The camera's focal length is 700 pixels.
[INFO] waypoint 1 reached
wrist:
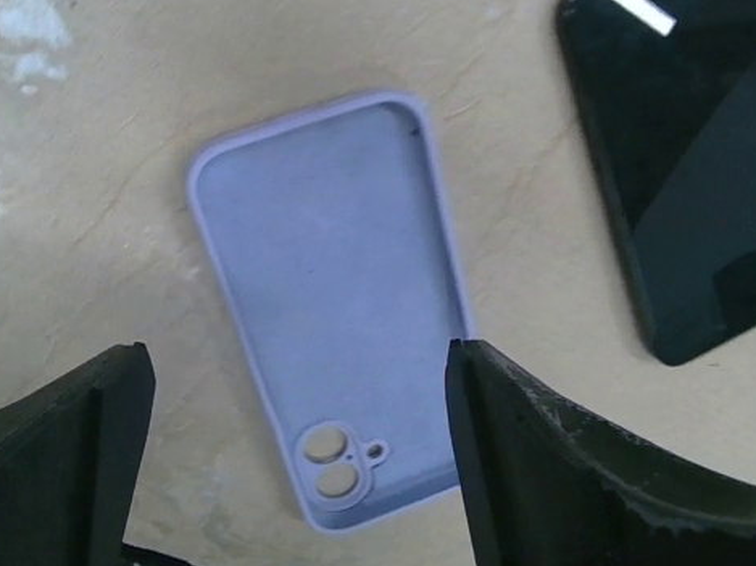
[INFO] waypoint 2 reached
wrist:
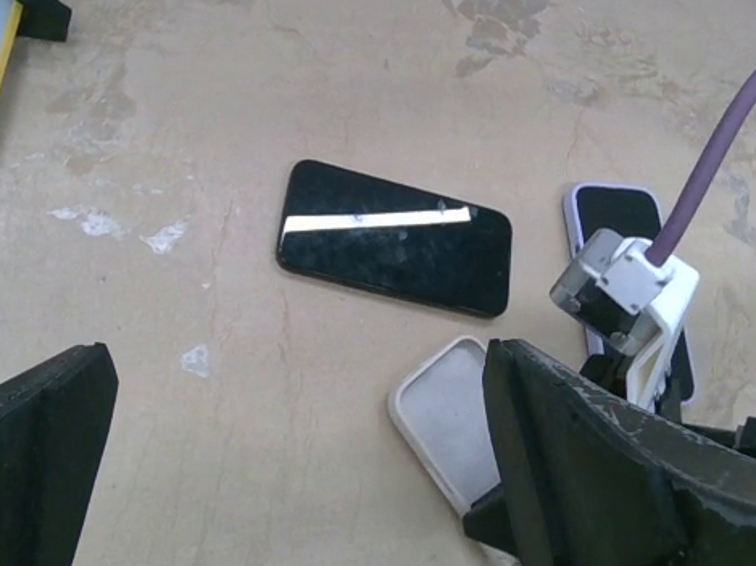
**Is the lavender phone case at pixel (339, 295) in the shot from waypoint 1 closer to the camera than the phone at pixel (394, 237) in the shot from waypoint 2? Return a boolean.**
True

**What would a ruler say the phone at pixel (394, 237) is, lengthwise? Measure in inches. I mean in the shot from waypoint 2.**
Approximately 6 inches

